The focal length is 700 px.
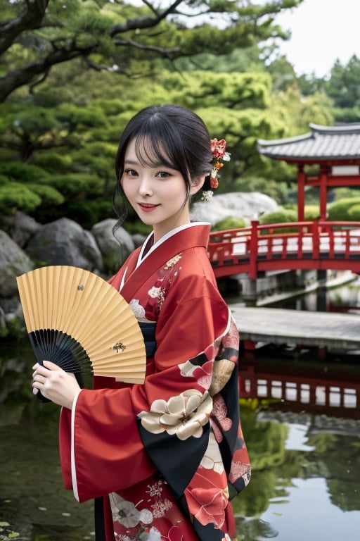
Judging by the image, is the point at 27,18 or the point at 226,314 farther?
the point at 27,18

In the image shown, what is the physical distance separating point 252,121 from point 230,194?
2.61m

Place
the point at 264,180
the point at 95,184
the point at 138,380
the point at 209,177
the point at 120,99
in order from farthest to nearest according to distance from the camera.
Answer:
the point at 264,180
the point at 120,99
the point at 95,184
the point at 209,177
the point at 138,380

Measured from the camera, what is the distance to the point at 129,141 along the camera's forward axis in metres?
2.07

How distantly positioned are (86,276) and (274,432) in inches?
241

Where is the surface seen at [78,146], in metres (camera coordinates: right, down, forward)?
(-2.66, -3.25, 18.36)

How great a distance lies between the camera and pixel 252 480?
6266 millimetres

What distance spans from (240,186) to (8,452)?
2218 cm

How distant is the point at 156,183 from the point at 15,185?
12577mm

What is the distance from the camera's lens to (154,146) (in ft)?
6.57

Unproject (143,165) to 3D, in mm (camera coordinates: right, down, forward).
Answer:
(-105, -304, 2041)

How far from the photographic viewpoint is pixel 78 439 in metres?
1.89

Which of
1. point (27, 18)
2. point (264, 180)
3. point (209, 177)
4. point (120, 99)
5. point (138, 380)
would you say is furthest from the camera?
point (264, 180)

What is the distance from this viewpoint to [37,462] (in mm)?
6480

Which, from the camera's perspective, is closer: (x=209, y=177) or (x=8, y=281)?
(x=209, y=177)

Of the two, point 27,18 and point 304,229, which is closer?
point 27,18

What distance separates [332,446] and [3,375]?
498 cm

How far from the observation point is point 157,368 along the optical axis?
1.95 m

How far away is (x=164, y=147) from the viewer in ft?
6.58

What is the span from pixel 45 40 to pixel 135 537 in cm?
1631

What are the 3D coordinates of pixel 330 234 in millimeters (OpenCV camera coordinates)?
(3005, -725, 14031)

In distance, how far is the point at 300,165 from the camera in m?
17.3

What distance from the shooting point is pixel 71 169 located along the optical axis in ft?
61.1
